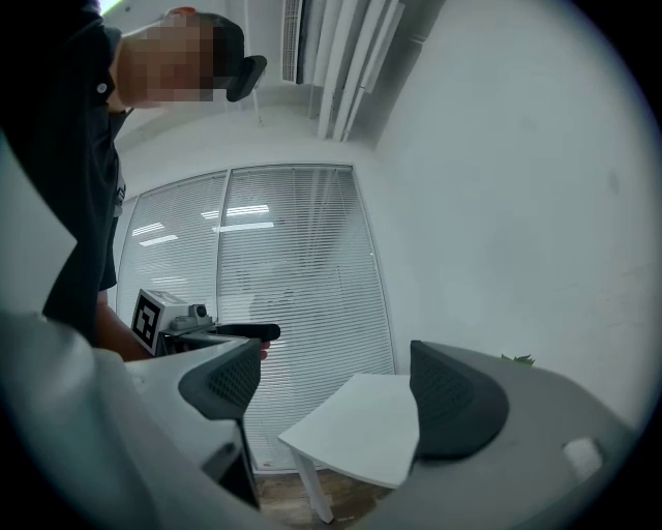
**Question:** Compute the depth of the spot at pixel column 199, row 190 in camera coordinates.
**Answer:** 108.6 cm.

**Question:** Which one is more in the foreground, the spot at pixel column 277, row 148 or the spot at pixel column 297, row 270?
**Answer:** The spot at pixel column 297, row 270.

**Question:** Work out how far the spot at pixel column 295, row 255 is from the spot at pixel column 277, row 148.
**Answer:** 114.8 cm.

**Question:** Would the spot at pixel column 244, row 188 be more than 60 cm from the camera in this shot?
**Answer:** Yes.

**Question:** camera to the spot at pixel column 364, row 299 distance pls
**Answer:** 104.8 cm.

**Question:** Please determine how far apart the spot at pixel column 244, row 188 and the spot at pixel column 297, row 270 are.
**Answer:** 85.5 cm.

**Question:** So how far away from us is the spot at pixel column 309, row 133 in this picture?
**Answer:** 143.7 cm.

